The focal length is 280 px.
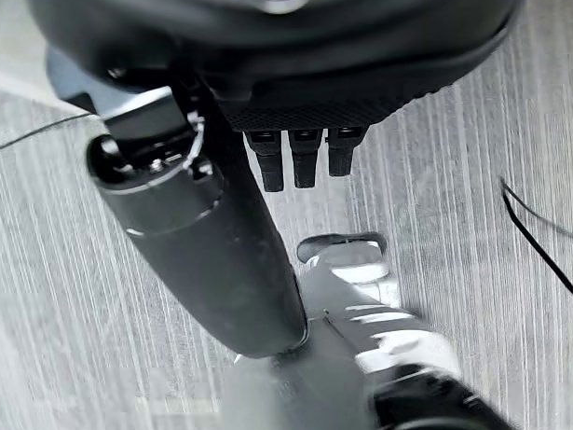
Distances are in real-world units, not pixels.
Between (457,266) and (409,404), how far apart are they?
0.593m

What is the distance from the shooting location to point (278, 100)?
0.210ft

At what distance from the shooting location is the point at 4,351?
0.825 m

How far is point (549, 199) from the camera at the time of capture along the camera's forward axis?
56.2cm

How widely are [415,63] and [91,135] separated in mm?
854

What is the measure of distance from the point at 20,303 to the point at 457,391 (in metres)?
1.115

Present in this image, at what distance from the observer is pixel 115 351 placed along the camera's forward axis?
29.50 inches

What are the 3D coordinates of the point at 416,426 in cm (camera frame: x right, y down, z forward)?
(4.6, 7.6, 9.8)

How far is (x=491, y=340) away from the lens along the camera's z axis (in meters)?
0.602

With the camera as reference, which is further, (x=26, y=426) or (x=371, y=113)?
(x=26, y=426)

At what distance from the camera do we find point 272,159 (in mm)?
145

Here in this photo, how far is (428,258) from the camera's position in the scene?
61.0 centimetres

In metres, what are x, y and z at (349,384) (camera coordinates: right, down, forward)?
(0.026, 0.069, 0.111)

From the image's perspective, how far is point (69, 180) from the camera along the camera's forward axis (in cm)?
73.7

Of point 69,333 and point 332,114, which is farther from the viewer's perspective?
point 69,333

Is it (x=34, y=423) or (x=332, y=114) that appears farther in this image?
(x=34, y=423)

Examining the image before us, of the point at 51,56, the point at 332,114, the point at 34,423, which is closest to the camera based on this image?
the point at 51,56

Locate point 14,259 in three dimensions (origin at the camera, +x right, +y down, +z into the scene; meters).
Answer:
(-0.788, 0.130, 0.794)

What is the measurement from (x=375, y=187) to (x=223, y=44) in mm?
604

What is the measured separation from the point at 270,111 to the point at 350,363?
0.109 metres

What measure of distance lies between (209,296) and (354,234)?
1.900ft

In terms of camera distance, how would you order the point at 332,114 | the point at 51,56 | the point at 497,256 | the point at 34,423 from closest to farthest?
the point at 51,56
the point at 332,114
the point at 497,256
the point at 34,423

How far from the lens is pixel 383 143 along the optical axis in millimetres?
606
